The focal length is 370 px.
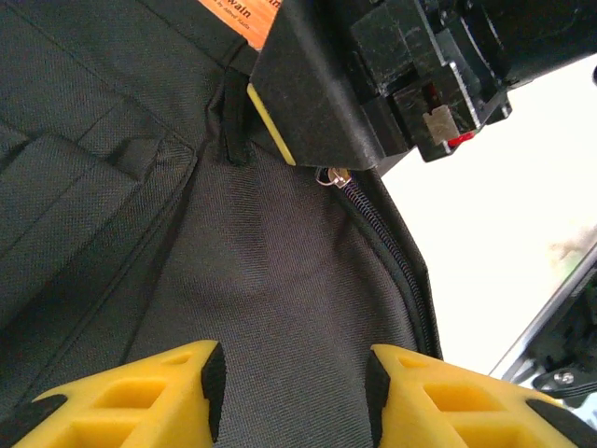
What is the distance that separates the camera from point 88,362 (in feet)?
0.505

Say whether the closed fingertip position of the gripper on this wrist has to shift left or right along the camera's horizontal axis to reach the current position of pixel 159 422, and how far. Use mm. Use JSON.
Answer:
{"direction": "left", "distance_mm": 22}

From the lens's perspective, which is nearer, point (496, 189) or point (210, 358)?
point (210, 358)

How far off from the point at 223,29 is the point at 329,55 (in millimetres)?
190

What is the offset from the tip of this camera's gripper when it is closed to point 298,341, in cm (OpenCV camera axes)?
(0.3, 2.7, 10.2)

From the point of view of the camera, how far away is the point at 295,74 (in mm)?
120

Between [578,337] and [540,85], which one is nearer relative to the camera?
[578,337]

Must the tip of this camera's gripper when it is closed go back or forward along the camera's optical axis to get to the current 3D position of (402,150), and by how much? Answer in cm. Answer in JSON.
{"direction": "forward", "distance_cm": 2.4}

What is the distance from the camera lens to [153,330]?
17.0 cm

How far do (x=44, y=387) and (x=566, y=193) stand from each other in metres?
0.453

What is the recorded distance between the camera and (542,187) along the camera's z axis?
36.3 cm

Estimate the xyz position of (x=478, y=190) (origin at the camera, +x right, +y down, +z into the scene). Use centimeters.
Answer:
(17.3, -3.4, 34.0)

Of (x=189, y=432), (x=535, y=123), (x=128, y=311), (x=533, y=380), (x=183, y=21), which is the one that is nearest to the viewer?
(x=189, y=432)

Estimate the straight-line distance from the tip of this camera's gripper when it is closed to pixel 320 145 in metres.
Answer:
0.075

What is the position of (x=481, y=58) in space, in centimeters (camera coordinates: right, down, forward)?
(5.1, -4.6, 9.8)

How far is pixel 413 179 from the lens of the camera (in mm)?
322

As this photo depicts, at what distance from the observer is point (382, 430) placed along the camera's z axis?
7.9 cm

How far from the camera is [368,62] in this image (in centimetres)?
9.8

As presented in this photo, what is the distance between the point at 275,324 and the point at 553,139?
36.3cm

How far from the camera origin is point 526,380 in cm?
32.4

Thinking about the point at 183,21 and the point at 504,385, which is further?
the point at 183,21

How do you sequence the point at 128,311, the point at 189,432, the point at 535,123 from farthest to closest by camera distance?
1. the point at 535,123
2. the point at 128,311
3. the point at 189,432

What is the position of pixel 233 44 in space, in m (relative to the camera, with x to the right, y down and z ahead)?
(-0.043, -0.134, 0.268)

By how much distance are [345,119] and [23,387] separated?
163mm

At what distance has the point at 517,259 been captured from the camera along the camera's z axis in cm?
34.1

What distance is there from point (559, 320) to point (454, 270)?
11.7cm
